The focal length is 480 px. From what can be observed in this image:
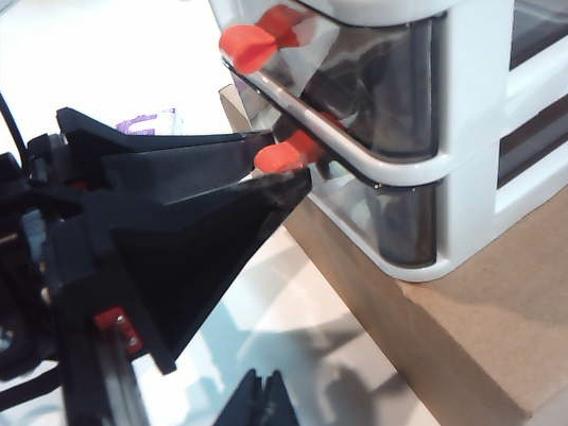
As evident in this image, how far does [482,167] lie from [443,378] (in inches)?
3.40

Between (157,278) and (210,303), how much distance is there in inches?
0.85

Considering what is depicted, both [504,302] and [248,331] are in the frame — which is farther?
[248,331]

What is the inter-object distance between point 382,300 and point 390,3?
132 millimetres

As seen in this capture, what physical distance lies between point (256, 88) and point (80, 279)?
104 millimetres

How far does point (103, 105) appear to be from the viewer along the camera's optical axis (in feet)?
1.667

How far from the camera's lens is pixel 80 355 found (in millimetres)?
137

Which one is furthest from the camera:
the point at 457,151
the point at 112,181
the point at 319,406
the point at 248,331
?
the point at 248,331

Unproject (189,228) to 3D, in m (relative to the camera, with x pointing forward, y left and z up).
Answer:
(0.165, 0.032, -0.005)

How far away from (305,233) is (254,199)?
0.351 ft

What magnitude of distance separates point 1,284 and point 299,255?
0.636ft

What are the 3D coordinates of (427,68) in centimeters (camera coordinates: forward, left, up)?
(11.8, -3.6, 3.6)

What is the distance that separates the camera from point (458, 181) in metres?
0.145

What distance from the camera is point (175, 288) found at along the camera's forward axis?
0.173 meters

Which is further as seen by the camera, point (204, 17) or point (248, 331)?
point (204, 17)

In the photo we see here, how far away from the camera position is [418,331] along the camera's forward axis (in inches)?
7.24

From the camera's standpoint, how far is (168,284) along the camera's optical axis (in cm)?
17.1

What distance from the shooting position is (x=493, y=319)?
0.158 metres

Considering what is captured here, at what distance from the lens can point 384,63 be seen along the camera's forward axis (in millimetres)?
120

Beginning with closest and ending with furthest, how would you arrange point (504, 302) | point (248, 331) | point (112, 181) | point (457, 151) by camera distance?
point (457, 151), point (504, 302), point (112, 181), point (248, 331)

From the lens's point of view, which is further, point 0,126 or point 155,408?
point 0,126

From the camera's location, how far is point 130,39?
60.5cm

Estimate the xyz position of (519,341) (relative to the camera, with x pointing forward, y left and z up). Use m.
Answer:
(0.151, -0.075, -0.041)
